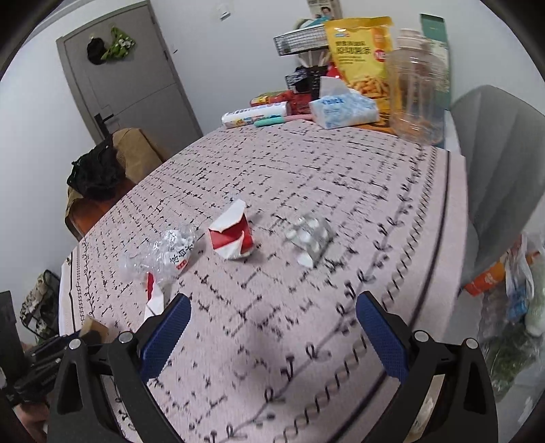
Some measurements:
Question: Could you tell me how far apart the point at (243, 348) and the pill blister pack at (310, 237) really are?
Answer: Around 11.2 cm.

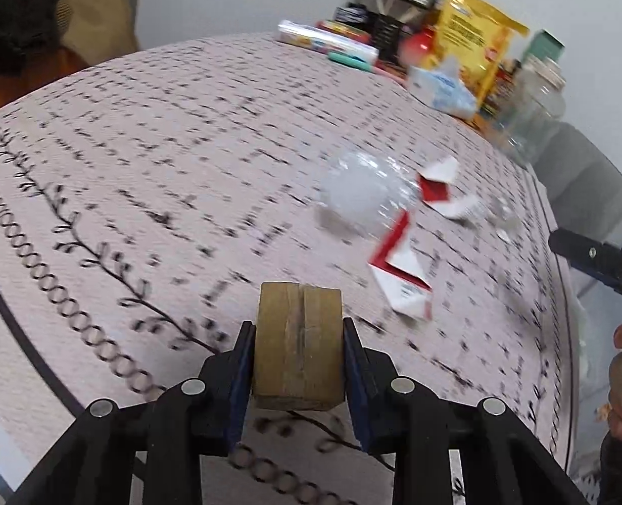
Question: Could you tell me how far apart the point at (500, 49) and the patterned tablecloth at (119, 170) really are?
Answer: Around 79.9 cm.

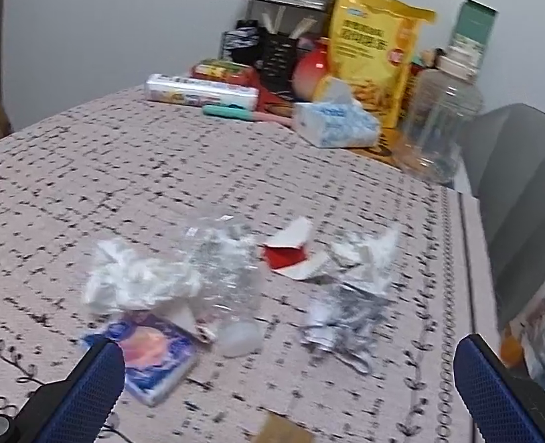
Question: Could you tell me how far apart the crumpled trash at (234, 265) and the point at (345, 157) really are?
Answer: Around 41.1 cm.

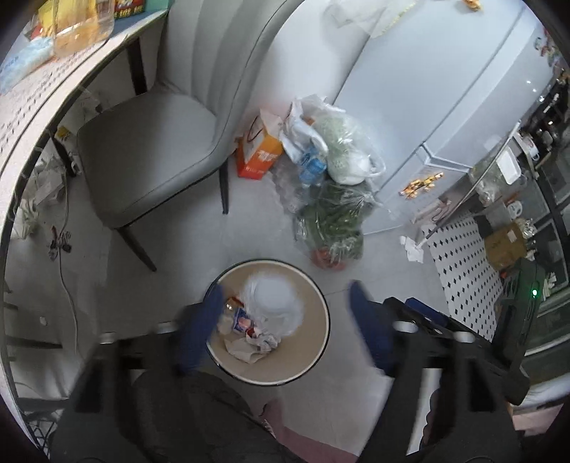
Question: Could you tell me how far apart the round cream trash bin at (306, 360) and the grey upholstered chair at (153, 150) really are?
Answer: Around 57.4 cm.

